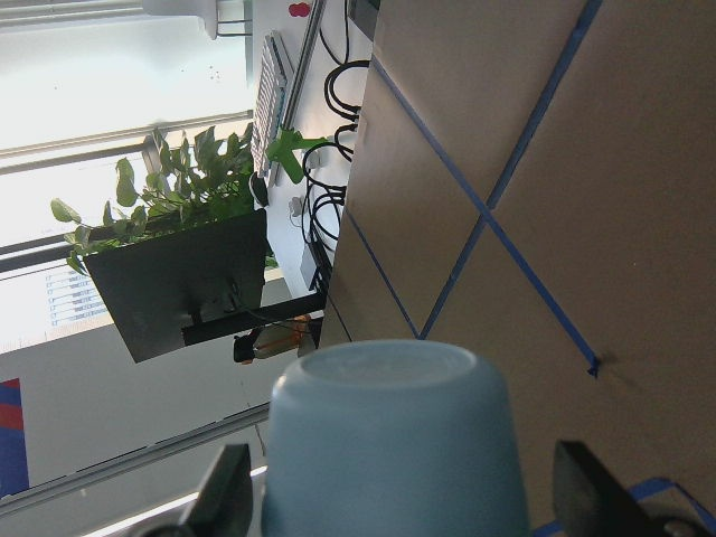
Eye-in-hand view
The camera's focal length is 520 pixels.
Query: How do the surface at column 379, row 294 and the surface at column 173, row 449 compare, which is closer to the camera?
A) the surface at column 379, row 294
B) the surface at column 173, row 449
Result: A
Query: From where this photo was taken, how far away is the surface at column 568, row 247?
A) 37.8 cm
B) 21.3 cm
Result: A
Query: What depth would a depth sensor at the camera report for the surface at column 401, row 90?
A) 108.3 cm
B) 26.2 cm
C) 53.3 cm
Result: C
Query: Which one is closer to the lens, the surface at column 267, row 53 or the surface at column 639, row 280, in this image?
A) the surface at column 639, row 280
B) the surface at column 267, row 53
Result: A
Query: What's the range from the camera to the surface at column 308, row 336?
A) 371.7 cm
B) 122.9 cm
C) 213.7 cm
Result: B
